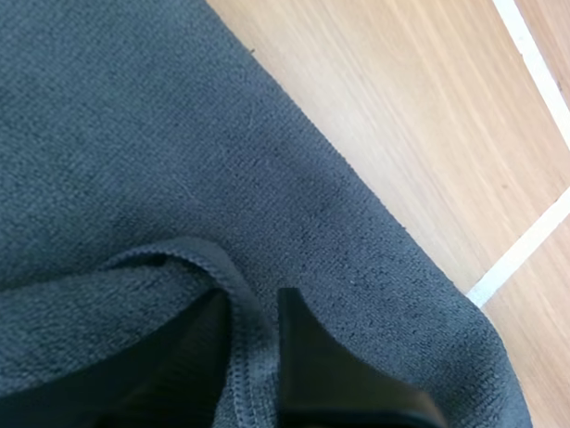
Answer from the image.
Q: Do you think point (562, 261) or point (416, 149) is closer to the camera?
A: Point (416, 149).
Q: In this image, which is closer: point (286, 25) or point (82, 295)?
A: Point (82, 295).
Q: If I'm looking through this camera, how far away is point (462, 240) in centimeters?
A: 17.4 centimetres.
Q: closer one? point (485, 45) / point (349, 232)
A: Point (349, 232).
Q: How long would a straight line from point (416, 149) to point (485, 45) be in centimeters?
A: 6.5 centimetres.
